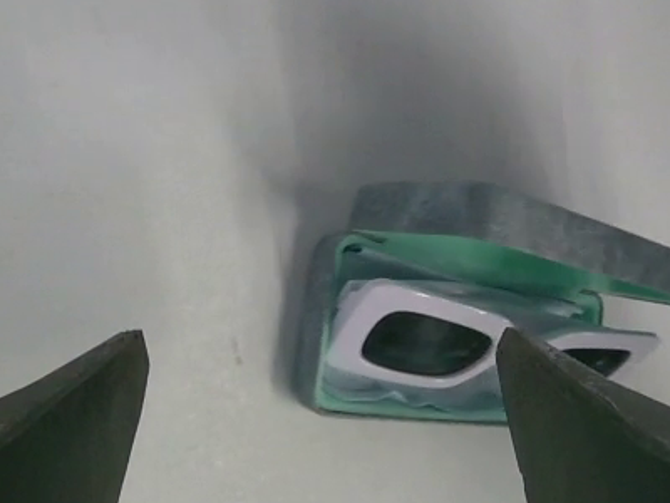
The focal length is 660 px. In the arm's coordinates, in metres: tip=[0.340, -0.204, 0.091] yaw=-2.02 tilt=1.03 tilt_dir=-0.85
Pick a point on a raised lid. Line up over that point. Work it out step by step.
Raised lid: at (540, 242)
Going straight down, the gripper lands at: (187, 312)
Offset right in the image: about 0.075 m
Offset up in the image: about 0.021 m
Image right, in the arm's axes = (cos(yaw), sin(yaw)) = (cos(-2.02), sin(-2.02)) = (-0.434, -0.901)
Image up, in the arm's axes = (-sin(yaw), cos(yaw)) = (0.901, -0.434)
Move = offset right * image right + offset up * image up = 0.075 * (-0.434, -0.901) + 0.021 * (0.901, -0.434) = (-0.014, -0.077) m
Target = tip + move = (0.340, -0.204) + (-0.014, -0.077) = (0.326, -0.281) m
Length of the move = sqrt((-0.014)^2 + (-0.077)^2) = 0.078 m
Lined up before moving (within 0.02 m)? 0.078 >= 0.02, so no
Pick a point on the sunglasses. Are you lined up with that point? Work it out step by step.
Sunglasses: at (431, 341)
Going straight down, the gripper lands at: (187, 312)
Offset right in the image: about 0.084 m
Offset up in the image: about -0.013 m
Image right, in the arm's axes = (cos(yaw), sin(yaw)) = (cos(-2.02), sin(-2.02)) = (-0.434, -0.901)
Image up, in the arm's axes = (-sin(yaw), cos(yaw)) = (0.901, -0.434)
Move = offset right * image right + offset up * image up = 0.084 * (-0.434, -0.901) + (-0.013) * (0.901, -0.434) = (-0.048, -0.070) m
Target = tip + move = (0.340, -0.204) + (-0.048, -0.070) = (0.292, -0.274) m
Length of the move = sqrt((-0.048)^2 + (-0.070)^2) = 0.085 m
Lined up (within 0.02 m)? 0.085 >= 0.02, so no
